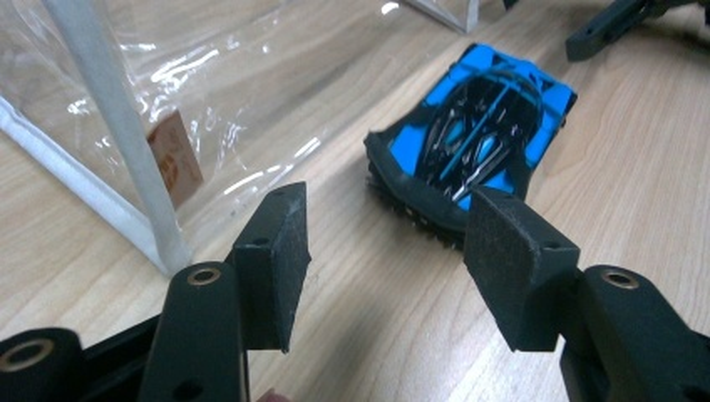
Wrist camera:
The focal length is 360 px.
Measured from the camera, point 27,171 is 15.8 cm away.
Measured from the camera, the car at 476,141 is 16.2 cm away.
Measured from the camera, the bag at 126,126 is 9.1 cm away.
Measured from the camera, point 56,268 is 13.7 cm away.
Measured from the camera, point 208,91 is 19.9 cm away.
